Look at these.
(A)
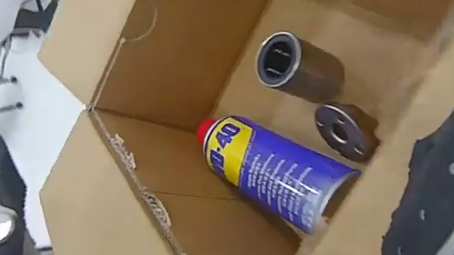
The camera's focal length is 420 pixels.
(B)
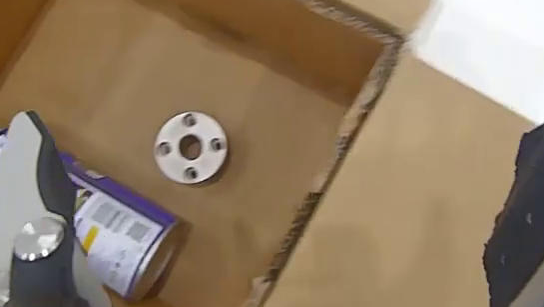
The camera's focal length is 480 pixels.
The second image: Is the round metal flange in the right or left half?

Left.

